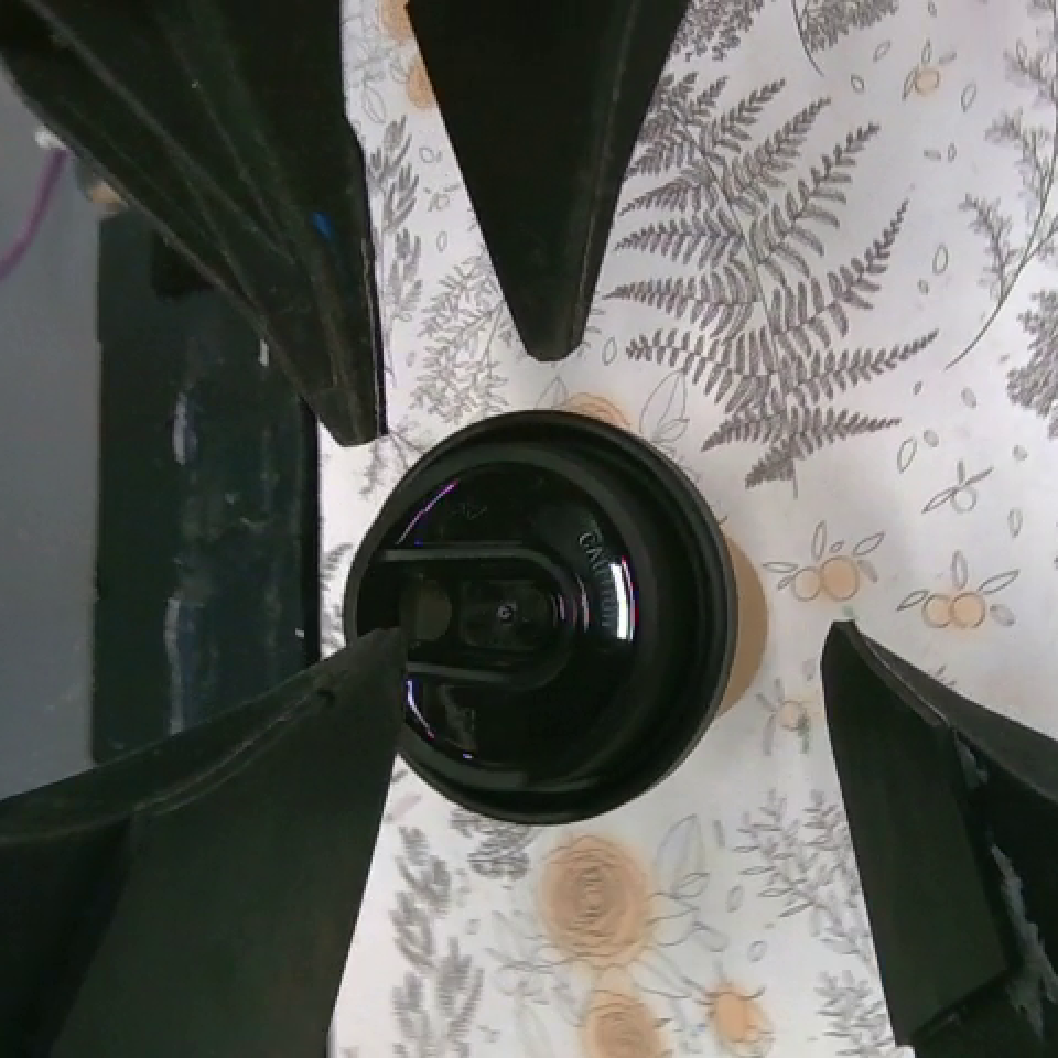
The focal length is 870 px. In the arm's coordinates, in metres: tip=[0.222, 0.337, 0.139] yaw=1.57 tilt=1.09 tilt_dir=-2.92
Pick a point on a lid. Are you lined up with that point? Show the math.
Lid: pixel (545, 560)
Spot straight below the gripper: (649, 653)
Offset right in the image ≈ -0.021 m
Offset up in the image ≈ 0.018 m
Image right, in the arm's axes = (cos(yaw), sin(yaw)) = (cos(1.57), sin(1.57)) = (0.001, 1.000)
Image up, in the arm's axes = (-sin(yaw), cos(yaw)) = (-1.000, 0.001)
Move = offset right · image right + offset up · image up = -0.021 · (0.001, 1.000) + 0.018 · (-1.000, 0.001) = (-0.018, -0.021) m
Goal = tip + move = (0.222, 0.337) + (-0.018, -0.021) = (0.204, 0.316) m
Distance to move = √((-0.018)² + (-0.021)²) = 0.028 m
Lined up (within 0.02 m)? 0.028 ≥ 0.02, so no
